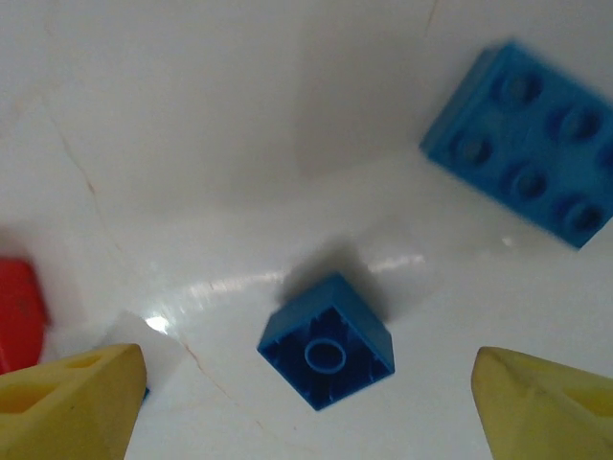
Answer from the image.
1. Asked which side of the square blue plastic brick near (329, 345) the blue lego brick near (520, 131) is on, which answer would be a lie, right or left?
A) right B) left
B)
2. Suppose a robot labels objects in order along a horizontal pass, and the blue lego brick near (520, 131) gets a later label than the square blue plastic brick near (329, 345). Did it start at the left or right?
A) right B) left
B)
